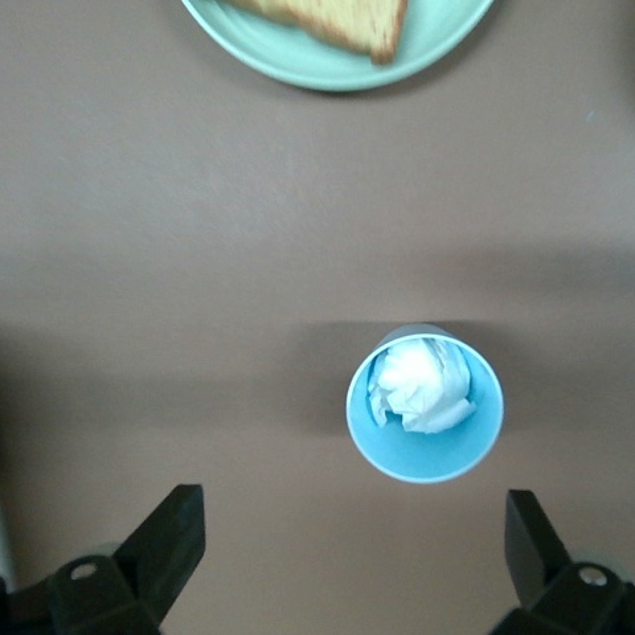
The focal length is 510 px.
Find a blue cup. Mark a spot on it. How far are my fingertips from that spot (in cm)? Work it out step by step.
Where the fingertips would meet: pixel (355, 517), depth: about 16.4 cm
Blue cup: pixel (414, 457), depth: about 27.7 cm
Ahead = object depth - fingertip depth = 27.7 - 16.4 = 11.3 cm
Right of the fingertips: about 2.5 cm
Down from the fingertips: about 1.0 cm
Distance = sqrt(ahead^2 + right^2 + down^2) = sqrt(11.3^2 + 2.5^2 + 1.0^2) = 11.6 cm
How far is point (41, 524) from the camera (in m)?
0.357
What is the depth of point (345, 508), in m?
0.352
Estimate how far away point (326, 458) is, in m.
0.345
